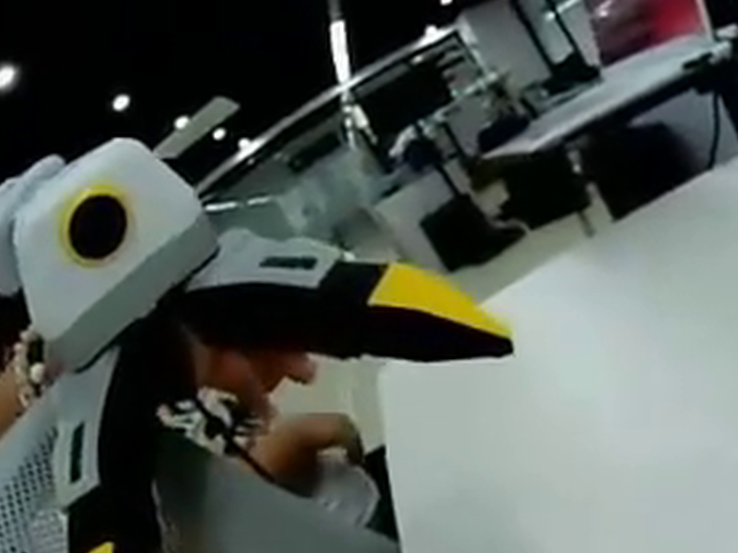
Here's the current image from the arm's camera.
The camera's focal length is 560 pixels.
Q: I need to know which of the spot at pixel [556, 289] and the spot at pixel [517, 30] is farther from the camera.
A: The spot at pixel [517, 30].
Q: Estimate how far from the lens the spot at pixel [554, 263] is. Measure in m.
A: ~0.49 m.
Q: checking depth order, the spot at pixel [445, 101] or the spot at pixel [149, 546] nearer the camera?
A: The spot at pixel [149, 546].
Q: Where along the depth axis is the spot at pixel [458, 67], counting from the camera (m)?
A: ~5.51 m.
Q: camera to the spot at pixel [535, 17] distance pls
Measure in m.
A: ~5.15 m.
